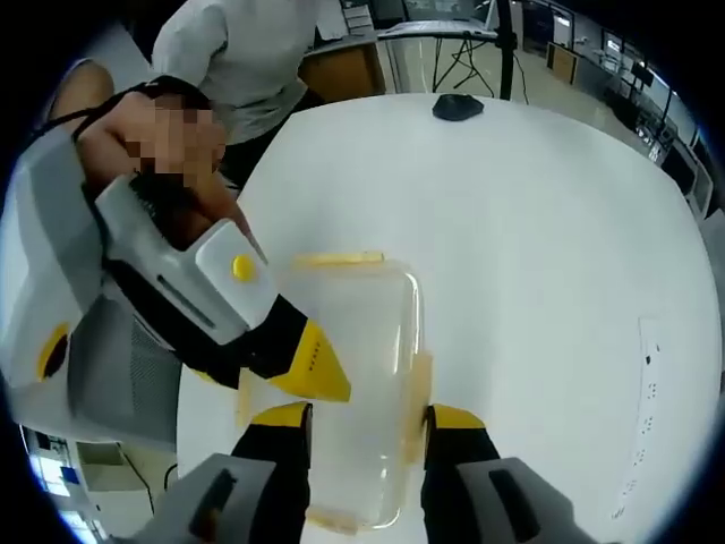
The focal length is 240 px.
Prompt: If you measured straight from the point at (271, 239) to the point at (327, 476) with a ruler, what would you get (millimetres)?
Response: 270

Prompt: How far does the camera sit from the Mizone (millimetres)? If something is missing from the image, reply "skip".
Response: skip

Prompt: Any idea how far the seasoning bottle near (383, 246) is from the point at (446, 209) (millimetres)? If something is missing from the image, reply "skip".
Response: skip

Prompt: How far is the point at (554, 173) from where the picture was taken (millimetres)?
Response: 225

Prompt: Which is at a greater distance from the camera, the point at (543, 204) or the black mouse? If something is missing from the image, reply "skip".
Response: black mouse

